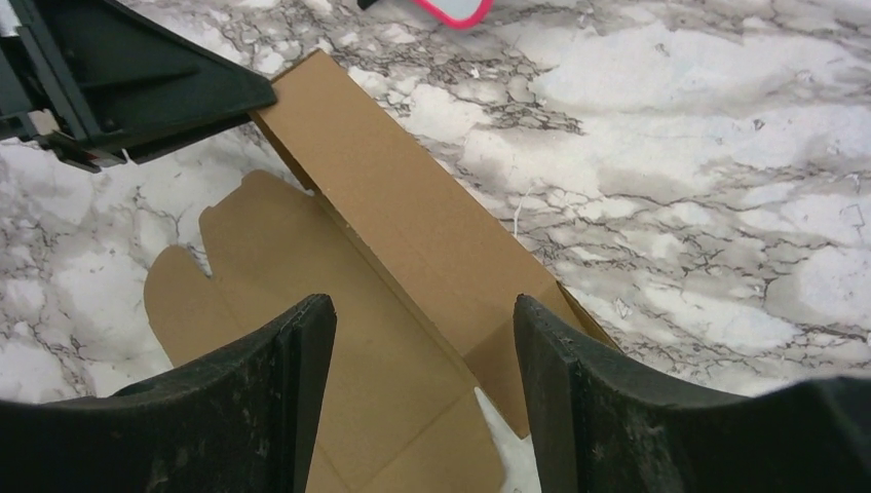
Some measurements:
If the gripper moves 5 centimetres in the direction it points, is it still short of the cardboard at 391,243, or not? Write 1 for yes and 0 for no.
0
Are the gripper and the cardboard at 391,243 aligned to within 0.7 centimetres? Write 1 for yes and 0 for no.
0
